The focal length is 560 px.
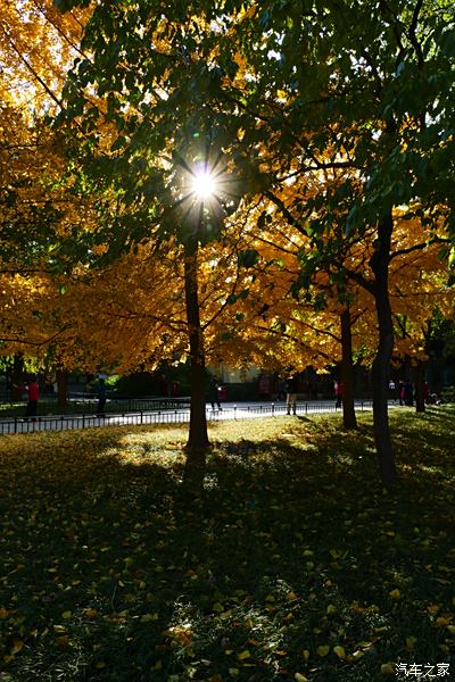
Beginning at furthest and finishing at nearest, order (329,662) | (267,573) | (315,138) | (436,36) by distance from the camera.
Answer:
(315,138)
(267,573)
(436,36)
(329,662)

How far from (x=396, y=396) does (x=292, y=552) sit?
4436cm

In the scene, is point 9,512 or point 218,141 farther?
point 9,512

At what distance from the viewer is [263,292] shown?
38.5ft

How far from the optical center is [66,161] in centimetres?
916

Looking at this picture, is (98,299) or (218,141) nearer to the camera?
(218,141)

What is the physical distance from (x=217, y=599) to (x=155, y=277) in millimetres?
7826

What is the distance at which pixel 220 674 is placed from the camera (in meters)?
3.67

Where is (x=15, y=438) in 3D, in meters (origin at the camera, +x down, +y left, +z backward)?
(2.95, 6.43, -16.92)

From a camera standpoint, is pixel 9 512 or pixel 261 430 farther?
pixel 261 430

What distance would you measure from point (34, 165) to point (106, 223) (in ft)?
10.2

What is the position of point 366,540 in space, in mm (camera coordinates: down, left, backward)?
(2228, -1555, -6230)

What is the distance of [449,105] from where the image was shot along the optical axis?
163 inches

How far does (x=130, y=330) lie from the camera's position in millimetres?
11977

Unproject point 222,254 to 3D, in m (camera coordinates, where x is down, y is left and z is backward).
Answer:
(-1.69, 0.10, -10.86)

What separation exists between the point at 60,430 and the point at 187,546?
562 inches

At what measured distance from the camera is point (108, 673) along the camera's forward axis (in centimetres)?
373

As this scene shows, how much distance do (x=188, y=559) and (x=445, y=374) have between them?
186ft

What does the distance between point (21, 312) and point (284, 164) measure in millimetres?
6221

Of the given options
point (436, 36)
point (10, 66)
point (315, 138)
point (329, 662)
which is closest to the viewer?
point (329, 662)

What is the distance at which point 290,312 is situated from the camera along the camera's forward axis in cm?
1398

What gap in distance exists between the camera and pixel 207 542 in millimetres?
6355

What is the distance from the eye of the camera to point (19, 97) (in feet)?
33.5
